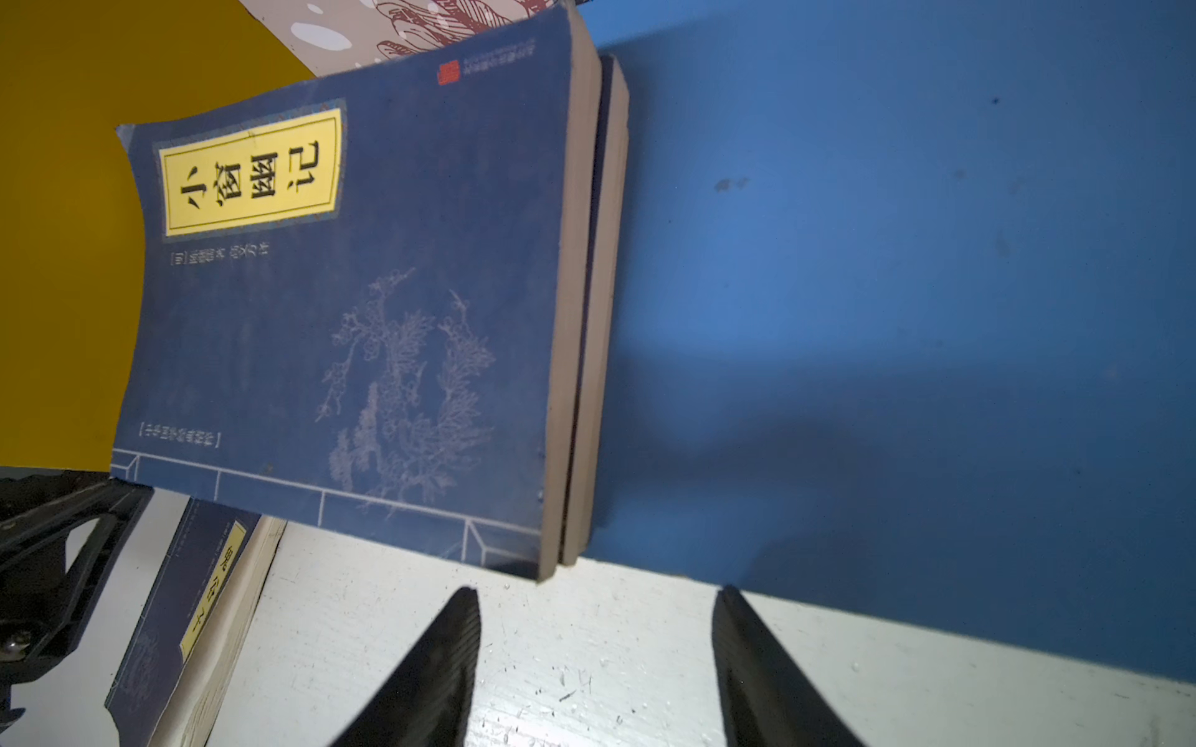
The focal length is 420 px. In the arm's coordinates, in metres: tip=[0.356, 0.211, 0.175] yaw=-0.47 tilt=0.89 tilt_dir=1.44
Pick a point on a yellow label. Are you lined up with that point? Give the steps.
Yellow label: pixel (259, 175)
Spot straight below the gripper: (616, 595)
Gap right in the image ≈ -0.105 m
Gap up in the image ≈ 0.120 m
Image right, in the arm's axes = (cos(yaw), sin(yaw)) = (cos(-0.47), sin(-0.47)) = (0.892, -0.453)
Image up, in the arm's axes = (-sin(yaw), cos(yaw)) = (0.453, 0.892)
Move = gap right × image right + gap up × image up = -0.105 × (0.892, -0.453) + 0.120 × (0.453, 0.892) = (-0.039, 0.155) m
Target = tip + move = (0.356, 0.211) + (-0.039, 0.155) = (0.317, 0.366) m
Distance to move = √((-0.039)² + 0.155²) = 0.160 m
Lined up (within 0.02 m)? 0.160 ≥ 0.02, so no
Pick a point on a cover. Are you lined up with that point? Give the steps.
Cover: pixel (338, 393)
Spot straight below the gripper: (616, 595)
Gap right in the image ≈ -0.071 m
Gap up in the image ≈ 0.051 m
Image right, in the arm's axes = (cos(yaw), sin(yaw)) = (cos(-0.47), sin(-0.47)) = (0.892, -0.453)
Image up, in the arm's axes = (-sin(yaw), cos(yaw)) = (0.453, 0.892)
Move = gap right × image right + gap up × image up = -0.071 × (0.892, -0.453) + 0.051 × (0.453, 0.892) = (-0.040, 0.078) m
Target = tip + move = (0.356, 0.211) + (-0.040, 0.078) = (0.316, 0.289) m
Distance to move = √((-0.040)² + 0.078²) = 0.088 m
Lined up (within 0.02 m)? 0.088 ≥ 0.02, so no
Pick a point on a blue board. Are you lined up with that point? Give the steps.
Blue board: pixel (899, 418)
Spot straight below the gripper: (616, 595)
Gap right in the image ≈ 0.070 m
Gap up in the image ≈ 0.038 m
Image right, in the arm's axes = (cos(yaw), sin(yaw)) = (cos(-0.47), sin(-0.47)) = (0.892, -0.453)
Image up, in the arm's axes = (-sin(yaw), cos(yaw)) = (0.453, 0.892)
Move = gap right × image right + gap up × image up = 0.070 × (0.892, -0.453) + 0.038 × (0.453, 0.892) = (0.080, 0.002) m
Target = tip + move = (0.356, 0.211) + (0.080, 0.002) = (0.436, 0.213) m
Distance to move = √(0.080² + 0.002²) = 0.080 m
Lined up (within 0.02 m)? 0.080 ≥ 0.02, so no
